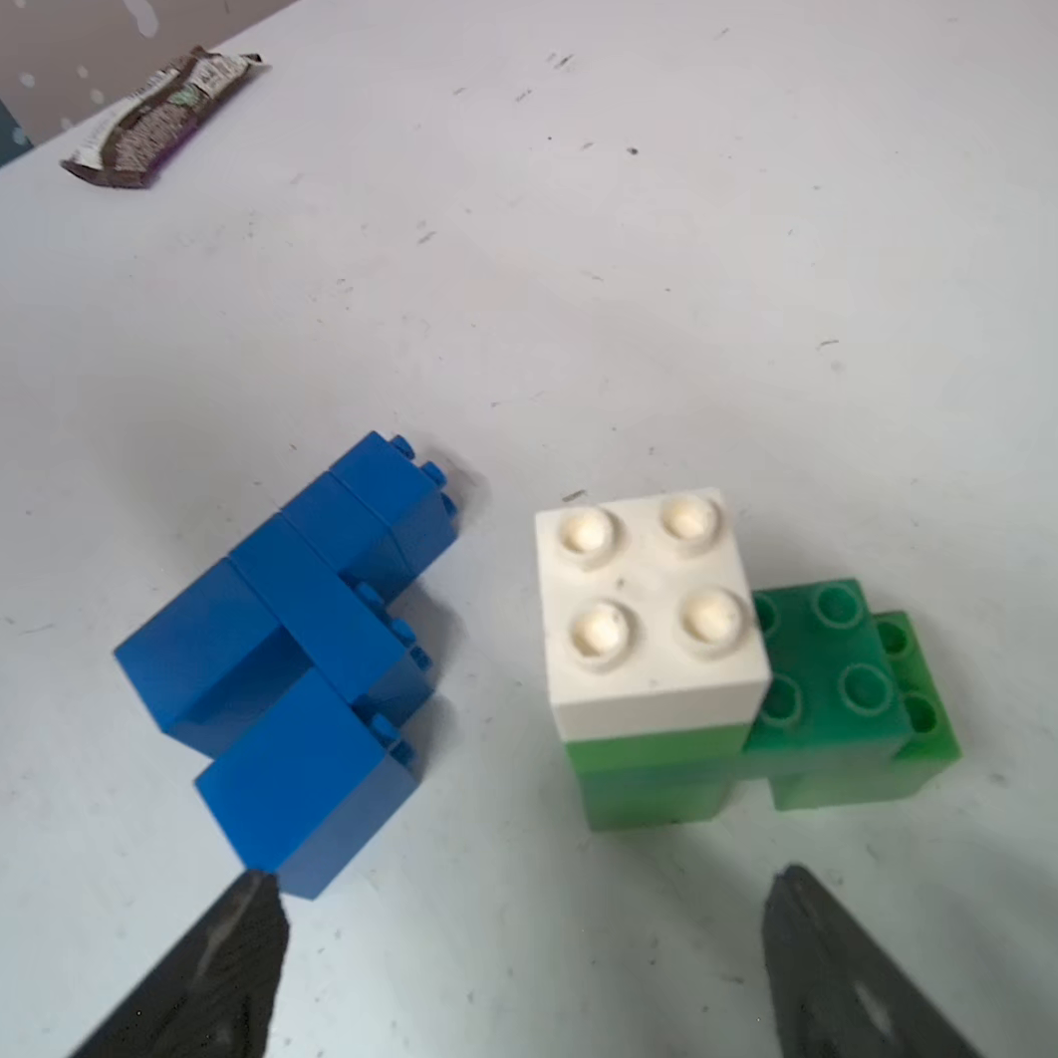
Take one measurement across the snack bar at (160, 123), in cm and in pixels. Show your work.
True span ≈ 11.9 cm
Edge pixels: (93, 184), (238, 54)
Apparent span = √((238 − 93)² + (184 − 54)²) = 195 px
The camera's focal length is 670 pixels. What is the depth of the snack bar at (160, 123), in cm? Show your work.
Depth = focal length × true span ÷ apparent span = 670 × 11.9 ÷ 195 = 40.9 cm
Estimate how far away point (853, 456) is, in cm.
22.5
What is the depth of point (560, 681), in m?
0.100
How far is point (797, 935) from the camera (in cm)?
8.5
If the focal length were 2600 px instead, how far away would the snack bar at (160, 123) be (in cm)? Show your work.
Depth = focal length × true span ÷ apparent span = 2600 × 11.9 ÷ 195 = 158.7 cm
